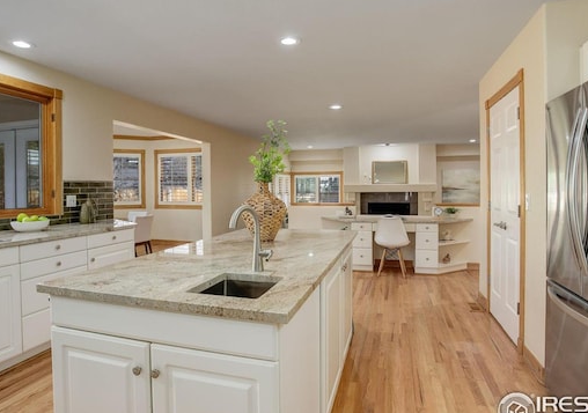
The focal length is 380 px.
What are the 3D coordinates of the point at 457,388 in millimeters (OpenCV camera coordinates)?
(979, 1094, 2342)

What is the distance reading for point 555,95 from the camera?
2286mm

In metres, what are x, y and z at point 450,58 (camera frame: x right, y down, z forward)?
(1.26, -1.20, 3.13)

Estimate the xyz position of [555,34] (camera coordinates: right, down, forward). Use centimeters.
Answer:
(152, -101, 230)

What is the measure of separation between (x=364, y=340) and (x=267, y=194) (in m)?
1.49

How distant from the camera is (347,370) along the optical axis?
2.55 meters

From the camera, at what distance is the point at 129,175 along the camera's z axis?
26.1 ft

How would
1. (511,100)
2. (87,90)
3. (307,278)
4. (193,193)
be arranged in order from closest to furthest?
(307,278), (511,100), (87,90), (193,193)

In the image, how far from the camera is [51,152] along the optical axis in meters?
3.16

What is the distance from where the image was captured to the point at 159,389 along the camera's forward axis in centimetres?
124

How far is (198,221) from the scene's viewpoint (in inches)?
314

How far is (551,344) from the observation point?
84.3 inches

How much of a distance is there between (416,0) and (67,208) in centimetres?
321

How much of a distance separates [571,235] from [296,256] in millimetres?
1328

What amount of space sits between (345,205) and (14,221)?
6913 mm

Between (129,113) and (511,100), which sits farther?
(129,113)

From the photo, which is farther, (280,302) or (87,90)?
(87,90)

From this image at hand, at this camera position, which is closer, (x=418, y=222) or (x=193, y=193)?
(x=418, y=222)

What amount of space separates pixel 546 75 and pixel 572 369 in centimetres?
161

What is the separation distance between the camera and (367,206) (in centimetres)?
825

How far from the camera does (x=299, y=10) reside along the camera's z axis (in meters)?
2.26

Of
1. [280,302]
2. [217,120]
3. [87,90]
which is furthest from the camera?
[217,120]

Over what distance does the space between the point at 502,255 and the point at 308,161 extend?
6.52 metres
